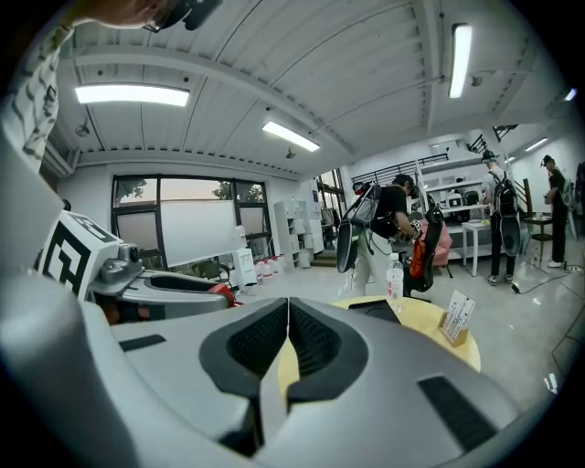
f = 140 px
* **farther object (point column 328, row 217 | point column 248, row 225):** point column 328, row 217
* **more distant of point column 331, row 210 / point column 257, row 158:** point column 331, row 210
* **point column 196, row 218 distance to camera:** 2.55 meters
